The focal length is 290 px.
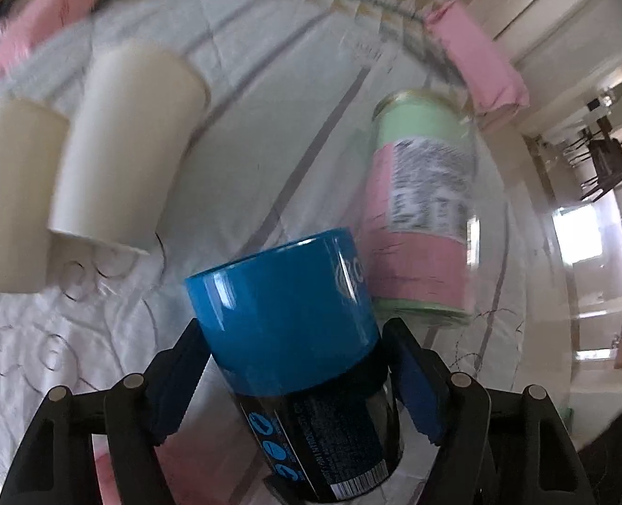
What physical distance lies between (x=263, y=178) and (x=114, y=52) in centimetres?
11.1

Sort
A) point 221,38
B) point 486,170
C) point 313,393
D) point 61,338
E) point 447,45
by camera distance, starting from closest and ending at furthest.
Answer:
point 313,393
point 61,338
point 221,38
point 486,170
point 447,45

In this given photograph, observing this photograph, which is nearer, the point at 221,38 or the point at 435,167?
the point at 435,167

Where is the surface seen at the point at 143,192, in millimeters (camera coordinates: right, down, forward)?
(-67, -24, 99)

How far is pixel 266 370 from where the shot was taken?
8.4 centimetres

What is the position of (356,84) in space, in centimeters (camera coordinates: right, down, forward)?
(4.0, -13.9, 20.7)

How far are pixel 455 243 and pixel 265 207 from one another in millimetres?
102

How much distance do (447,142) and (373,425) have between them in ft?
0.445

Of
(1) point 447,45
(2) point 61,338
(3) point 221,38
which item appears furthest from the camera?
(1) point 447,45

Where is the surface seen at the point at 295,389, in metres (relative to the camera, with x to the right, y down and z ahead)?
(-0.005, 0.043, 0.083)

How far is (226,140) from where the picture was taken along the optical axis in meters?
0.161

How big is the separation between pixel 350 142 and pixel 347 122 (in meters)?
0.017

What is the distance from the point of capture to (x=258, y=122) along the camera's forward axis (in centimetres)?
17.0

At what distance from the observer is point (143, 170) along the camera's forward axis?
0.319ft

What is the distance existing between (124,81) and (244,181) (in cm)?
8.9

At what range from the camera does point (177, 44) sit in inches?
6.41

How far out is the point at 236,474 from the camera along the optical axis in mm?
119

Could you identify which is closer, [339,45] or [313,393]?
[313,393]

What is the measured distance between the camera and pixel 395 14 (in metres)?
0.812

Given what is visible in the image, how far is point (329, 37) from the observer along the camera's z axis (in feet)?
0.701

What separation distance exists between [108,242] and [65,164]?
0.139 ft

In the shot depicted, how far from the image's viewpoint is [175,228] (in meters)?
0.141
